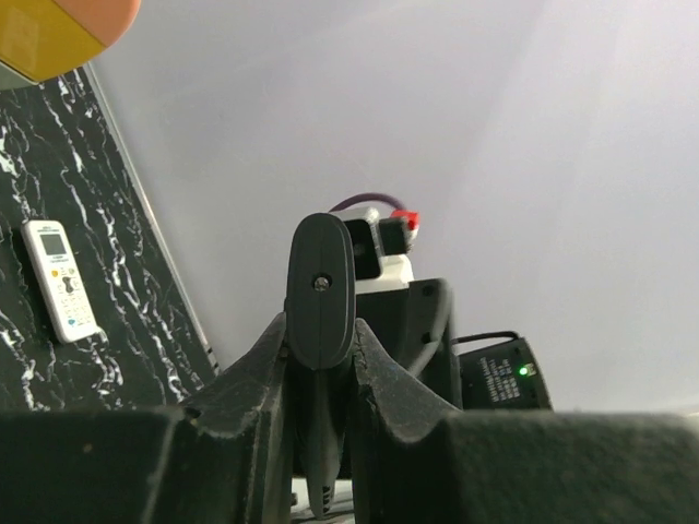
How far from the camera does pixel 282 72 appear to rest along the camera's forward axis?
0.733 metres

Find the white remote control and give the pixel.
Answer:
(60, 281)

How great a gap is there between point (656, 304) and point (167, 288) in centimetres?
78.3

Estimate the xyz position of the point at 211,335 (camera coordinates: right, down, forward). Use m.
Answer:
(-0.254, 0.135, 0.855)

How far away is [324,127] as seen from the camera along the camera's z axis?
2.450 ft

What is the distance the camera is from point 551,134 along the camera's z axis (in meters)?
0.720

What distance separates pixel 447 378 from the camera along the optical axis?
24.1 cm

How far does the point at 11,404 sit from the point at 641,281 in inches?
33.67

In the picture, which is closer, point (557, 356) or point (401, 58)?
point (401, 58)

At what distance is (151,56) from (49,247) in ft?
1.351

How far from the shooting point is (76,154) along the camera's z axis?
610 mm

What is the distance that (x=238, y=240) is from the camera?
0.804m

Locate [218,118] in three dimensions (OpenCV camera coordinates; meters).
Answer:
(-0.212, -0.233, 0.758)

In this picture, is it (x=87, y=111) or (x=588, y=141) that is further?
(x=588, y=141)

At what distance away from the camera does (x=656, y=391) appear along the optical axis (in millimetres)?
814

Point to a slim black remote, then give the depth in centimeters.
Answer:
[319, 286], 10.2 centimeters

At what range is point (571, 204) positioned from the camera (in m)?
0.744

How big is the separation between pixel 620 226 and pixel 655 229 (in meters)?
0.053
